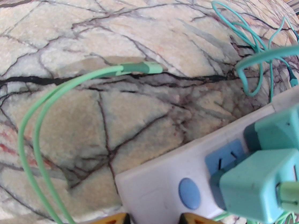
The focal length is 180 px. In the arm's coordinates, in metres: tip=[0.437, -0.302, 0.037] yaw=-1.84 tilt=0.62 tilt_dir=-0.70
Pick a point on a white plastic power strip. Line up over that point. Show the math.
White plastic power strip: pixel (160, 174)
Where the gripper would land: (146, 214)
Offset right in the image ~ 0.008 m
Offset up in the image ~ 0.023 m
Image right, in the arm's axes = (cos(yaw), sin(yaw)) = (cos(-1.84), sin(-1.84)) = (-0.266, -0.964)
Image up, in the arm's axes = (-sin(yaw), cos(yaw)) = (0.964, -0.266)
Move = offset right * image right + offset up * image up = 0.008 * (-0.266, -0.964) + 0.023 * (0.964, -0.266) = (0.020, -0.014) m
Target = tip + move = (0.437, -0.302) + (0.020, -0.014) = (0.457, -0.316) m
Distance to move = sqrt(0.020**2 + (-0.014)**2) = 0.024 m
Lined up before moving (within 0.02 m)? 0.024 >= 0.02, so no
